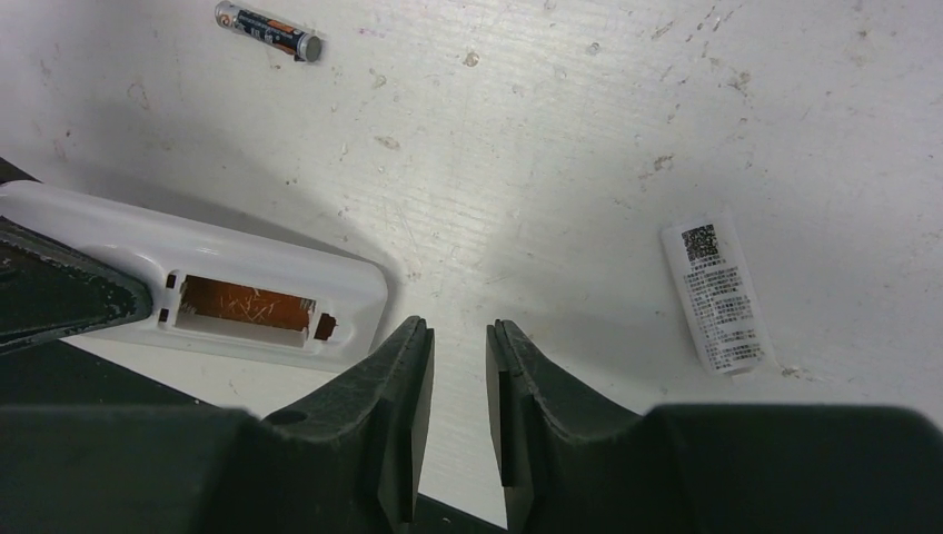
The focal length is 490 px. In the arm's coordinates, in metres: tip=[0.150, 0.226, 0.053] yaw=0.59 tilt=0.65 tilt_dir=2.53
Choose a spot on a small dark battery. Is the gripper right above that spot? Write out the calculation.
Small dark battery: at (286, 36)
Where the gripper would land: (492, 279)
Gap right in the picture ≈ -0.079 m
Gap up in the picture ≈ 0.093 m
Picture right, in the arm's axes = (cos(yaw), sin(yaw)) = (cos(0.59), sin(0.59)) = (0.831, 0.556)
Picture up, in the arm's axes = (-sin(yaw), cos(yaw)) = (-0.556, 0.831)
Move = gap right × picture right + gap up × picture up = -0.079 × (0.831, 0.556) + 0.093 × (-0.556, 0.831) = (-0.117, 0.033) m
Target = tip + move = (0.150, 0.226) + (-0.117, 0.033) = (0.033, 0.259) m
Length of the move = √((-0.117)² + 0.033²) = 0.122 m
Lined up (within 0.02 m)? 0.122 ≥ 0.02, so no
